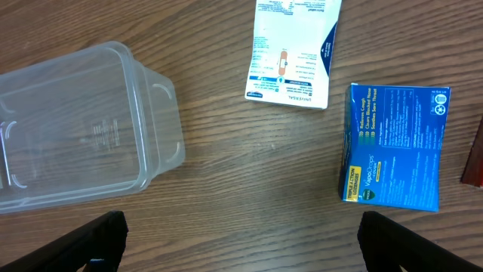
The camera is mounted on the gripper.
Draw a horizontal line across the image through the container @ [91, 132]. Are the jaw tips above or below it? below
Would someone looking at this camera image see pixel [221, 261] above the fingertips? no
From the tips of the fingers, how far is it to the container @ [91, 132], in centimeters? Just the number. 31.7
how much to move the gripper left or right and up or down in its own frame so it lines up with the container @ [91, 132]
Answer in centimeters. left: 20.5 and down: 6.5
